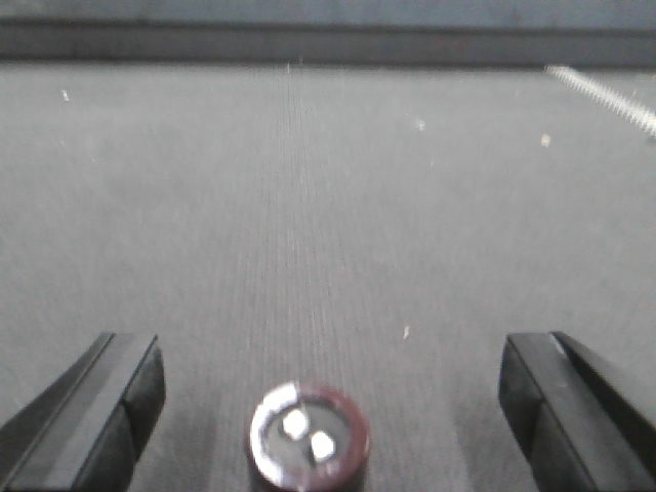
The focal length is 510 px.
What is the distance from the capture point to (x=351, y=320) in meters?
0.213

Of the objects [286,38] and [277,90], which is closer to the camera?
[277,90]

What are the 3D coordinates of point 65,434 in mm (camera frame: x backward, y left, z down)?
(-80, 41, 32)

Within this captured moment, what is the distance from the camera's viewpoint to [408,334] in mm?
208

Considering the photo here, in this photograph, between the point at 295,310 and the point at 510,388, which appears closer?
the point at 510,388

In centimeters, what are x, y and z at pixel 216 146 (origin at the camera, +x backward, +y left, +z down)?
(-34.6, 7.5, -5.6)

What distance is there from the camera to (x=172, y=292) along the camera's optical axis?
220mm

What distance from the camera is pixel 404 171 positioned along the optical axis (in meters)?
0.334

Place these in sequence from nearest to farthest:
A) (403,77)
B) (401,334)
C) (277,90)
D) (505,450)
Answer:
(505,450), (401,334), (277,90), (403,77)

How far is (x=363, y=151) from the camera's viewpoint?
355 mm

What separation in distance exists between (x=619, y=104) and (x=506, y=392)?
0.469m

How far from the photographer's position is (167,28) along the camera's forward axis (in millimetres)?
511

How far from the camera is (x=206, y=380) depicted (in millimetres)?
183

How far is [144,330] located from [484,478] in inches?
5.25

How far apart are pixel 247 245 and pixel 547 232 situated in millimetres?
165

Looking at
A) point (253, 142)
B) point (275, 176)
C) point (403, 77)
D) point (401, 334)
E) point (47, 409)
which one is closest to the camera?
point (47, 409)

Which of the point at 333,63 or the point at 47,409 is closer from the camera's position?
the point at 47,409

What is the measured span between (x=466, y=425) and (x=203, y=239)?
0.488 feet

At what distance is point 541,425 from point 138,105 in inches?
14.94

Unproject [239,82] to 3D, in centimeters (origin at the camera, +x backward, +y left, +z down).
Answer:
(-45.5, 7.8, -13.0)

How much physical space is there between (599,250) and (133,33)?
0.462 meters

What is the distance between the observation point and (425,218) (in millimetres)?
286

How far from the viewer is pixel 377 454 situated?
0.163 m
